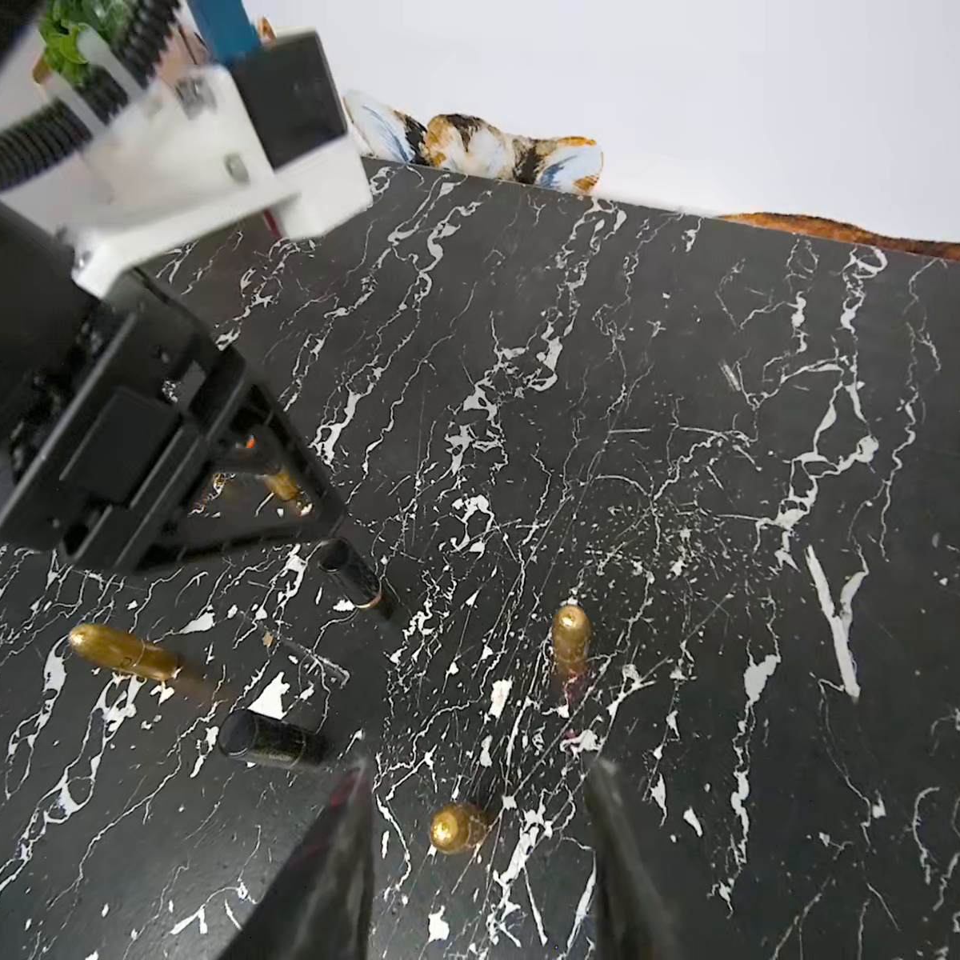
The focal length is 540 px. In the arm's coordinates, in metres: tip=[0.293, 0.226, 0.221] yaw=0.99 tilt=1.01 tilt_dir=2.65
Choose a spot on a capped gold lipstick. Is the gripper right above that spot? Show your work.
Capped gold lipstick: at (460, 829)
Where the gripper would land: (547, 820)
Error right in the image ≈ -0.032 m
Error up in the image ≈ -0.004 m
Image right, in the arm's axes = (cos(yaw), sin(yaw)) = (cos(0.99), sin(0.99)) = (0.549, 0.836)
Image up, in the arm's axes = (-sin(yaw), cos(yaw)) = (-0.836, 0.549)
Move = error right × image right + error up × image up = -0.032 × (0.549, 0.836) + (-0.004) × (-0.836, 0.549) = (-0.014, -0.029) m
New position = tip + move = (0.293, 0.226) + (-0.014, -0.029) = (0.279, 0.197) m
Length of the move = √((-0.014)² + (-0.029)²) = 0.032 m
Lined up (within 0.02 m)? 0.032 ≥ 0.02, so no
